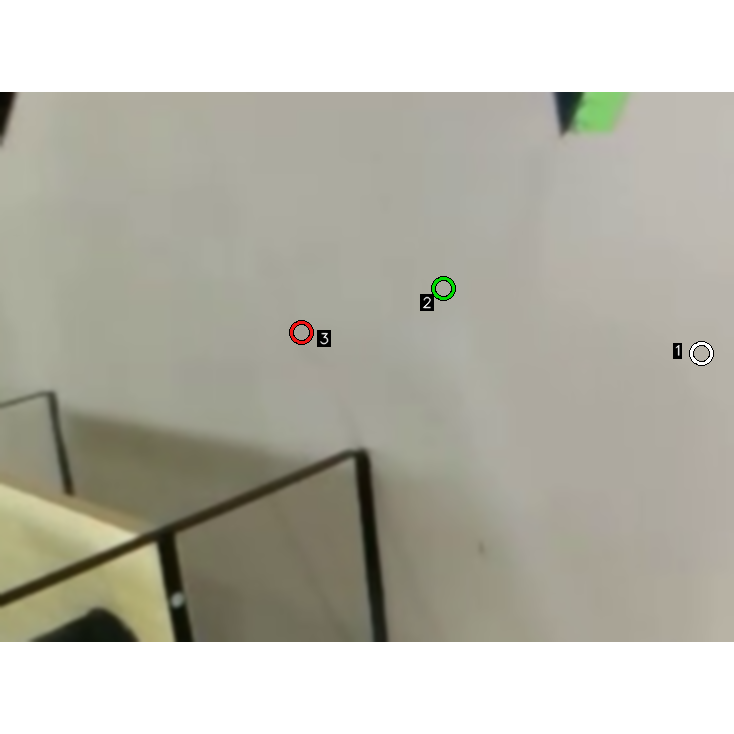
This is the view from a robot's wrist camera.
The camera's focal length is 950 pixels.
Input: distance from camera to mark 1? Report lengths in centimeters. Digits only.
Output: 42.6
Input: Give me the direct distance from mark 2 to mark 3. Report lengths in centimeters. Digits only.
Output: 12.1
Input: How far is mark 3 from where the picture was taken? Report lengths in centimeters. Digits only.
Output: 60.7
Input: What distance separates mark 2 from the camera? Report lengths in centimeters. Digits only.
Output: 52.2
